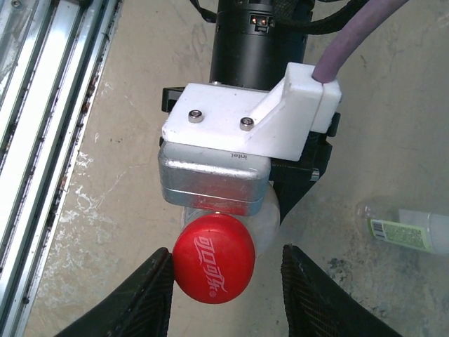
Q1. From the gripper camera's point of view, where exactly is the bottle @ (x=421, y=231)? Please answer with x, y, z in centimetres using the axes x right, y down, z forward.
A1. [23.7, 7.7, 32.6]

